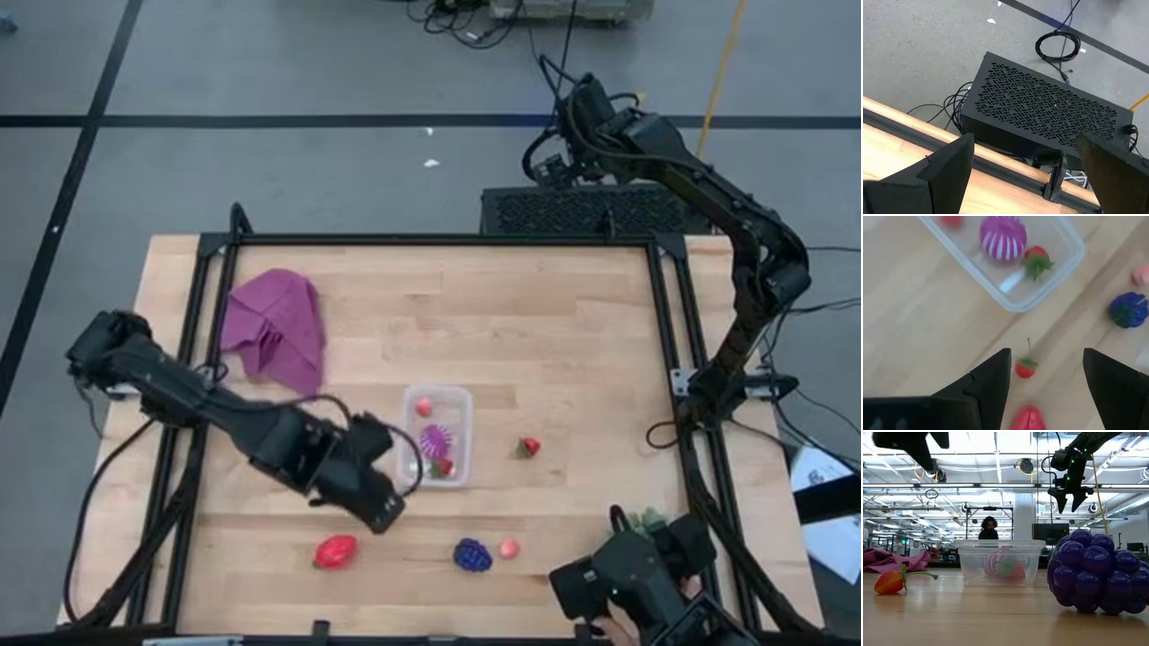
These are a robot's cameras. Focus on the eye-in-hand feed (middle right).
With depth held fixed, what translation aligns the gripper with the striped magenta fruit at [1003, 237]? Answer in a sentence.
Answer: To aim the arm at the striped magenta fruit at [1003, 237], jog it 42 mm left and 74 mm up.
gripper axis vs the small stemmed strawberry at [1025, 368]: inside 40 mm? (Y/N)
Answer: N
